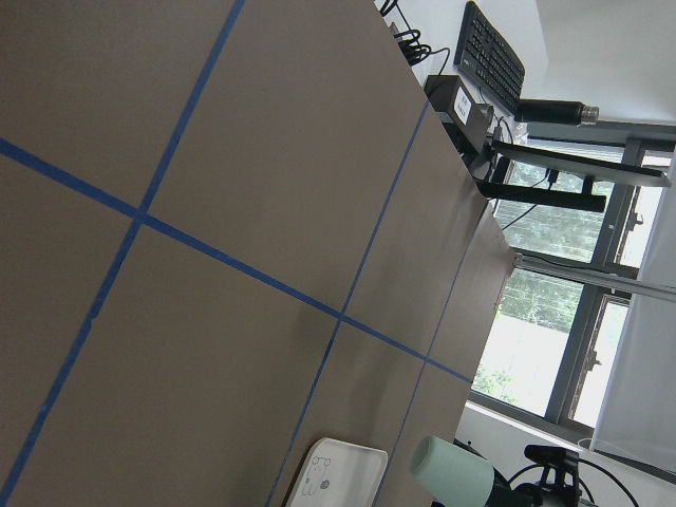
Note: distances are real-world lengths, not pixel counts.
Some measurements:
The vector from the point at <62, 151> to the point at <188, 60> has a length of 14.5 centimetres.
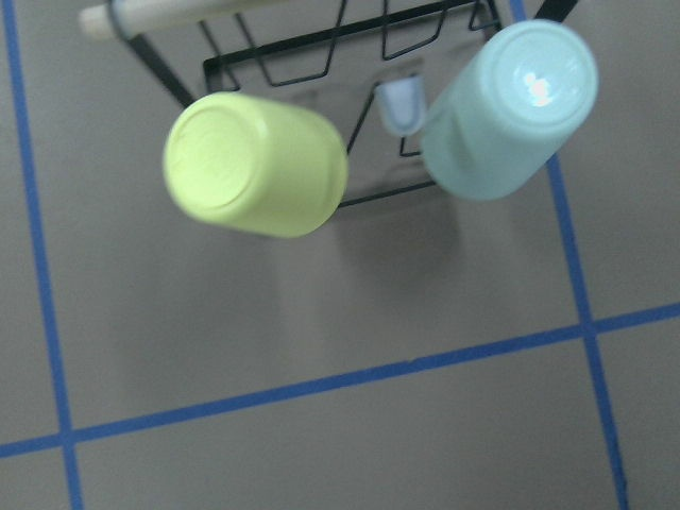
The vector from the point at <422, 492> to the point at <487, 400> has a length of 8.5 centimetres.
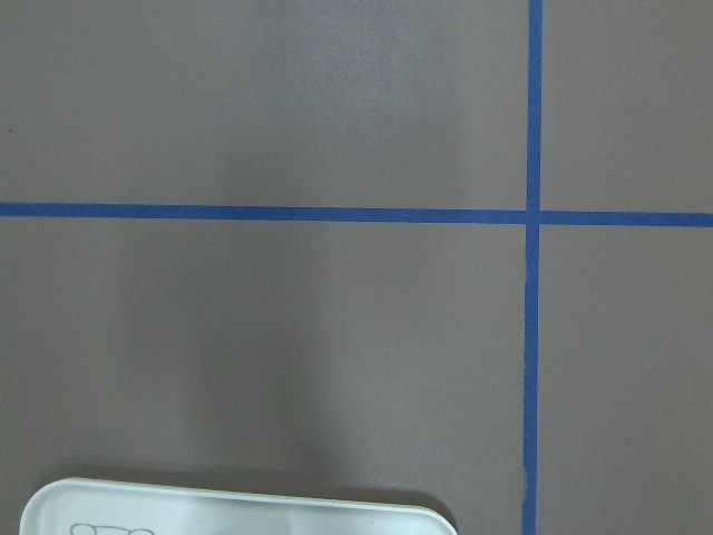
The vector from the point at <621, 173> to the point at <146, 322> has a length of 36.2 centimetres.
